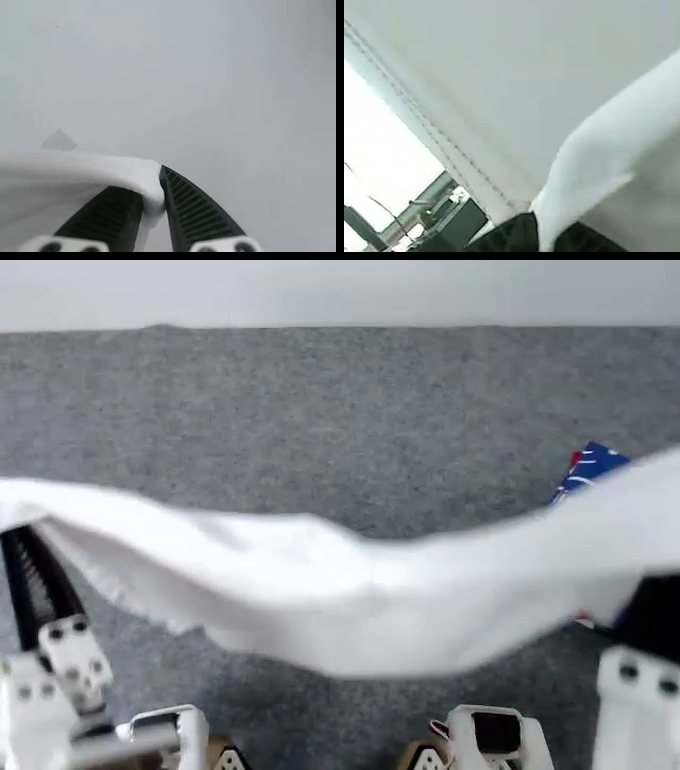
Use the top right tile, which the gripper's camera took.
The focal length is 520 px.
Operator: Pixel (478, 174) — depth?
Robot: 678 mm
Operator: Find the distance between pixel (446, 127) and the camera.
Robot: 694 mm
Operator: How much further from the lens than pixel (613, 64) is pixel (457, 120)?
Robot: 117 mm
Operator: How much distance separates the camera from pixel (365, 146)?
Robot: 1279 mm
Operator: What is the distance between the camera and pixel (492, 183)?
Robot: 679 mm
Operator: How far away from the viewer does pixel (408, 42) sit?
Robot: 690 mm
Operator: Checking: how far is pixel (365, 146) from pixel (408, 42)?
Robot: 645 mm
